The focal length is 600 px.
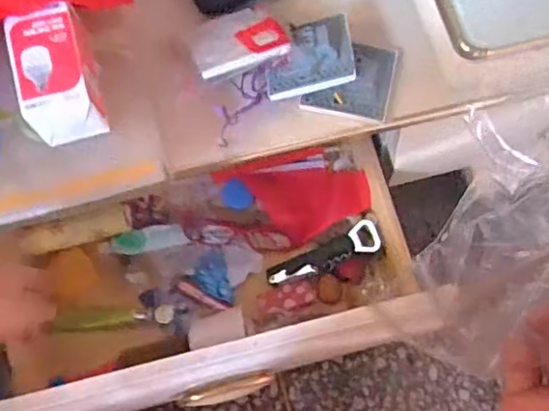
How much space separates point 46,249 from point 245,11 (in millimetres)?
342

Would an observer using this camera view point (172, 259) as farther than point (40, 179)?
Yes

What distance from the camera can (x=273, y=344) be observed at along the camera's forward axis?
545 millimetres

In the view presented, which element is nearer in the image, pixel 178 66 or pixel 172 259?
pixel 178 66

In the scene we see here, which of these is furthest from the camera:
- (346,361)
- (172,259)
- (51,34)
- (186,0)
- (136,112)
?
(346,361)

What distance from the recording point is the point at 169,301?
2.262 feet

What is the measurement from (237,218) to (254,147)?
156 millimetres

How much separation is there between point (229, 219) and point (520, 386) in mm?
514

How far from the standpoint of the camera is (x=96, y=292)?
69.5 cm

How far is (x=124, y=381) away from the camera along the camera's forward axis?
559mm

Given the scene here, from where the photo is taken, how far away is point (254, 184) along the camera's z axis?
72.1 cm

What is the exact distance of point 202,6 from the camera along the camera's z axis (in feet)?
2.095

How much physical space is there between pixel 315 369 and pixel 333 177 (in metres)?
0.280

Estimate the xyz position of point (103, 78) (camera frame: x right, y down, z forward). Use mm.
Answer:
(-149, -111, 554)

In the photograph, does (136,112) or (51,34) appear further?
(136,112)

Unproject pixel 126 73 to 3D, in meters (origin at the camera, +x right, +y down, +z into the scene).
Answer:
(-0.132, -0.118, 0.568)

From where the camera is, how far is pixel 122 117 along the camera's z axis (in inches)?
21.67

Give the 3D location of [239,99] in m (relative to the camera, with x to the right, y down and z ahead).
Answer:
(-0.033, -0.102, 0.599)

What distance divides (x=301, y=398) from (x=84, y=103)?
0.494 meters

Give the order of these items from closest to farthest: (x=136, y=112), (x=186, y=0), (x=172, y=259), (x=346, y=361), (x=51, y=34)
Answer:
(x=51, y=34)
(x=136, y=112)
(x=186, y=0)
(x=172, y=259)
(x=346, y=361)

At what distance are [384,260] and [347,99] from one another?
192 millimetres

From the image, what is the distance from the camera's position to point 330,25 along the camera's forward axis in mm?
594

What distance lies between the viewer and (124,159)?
557 mm
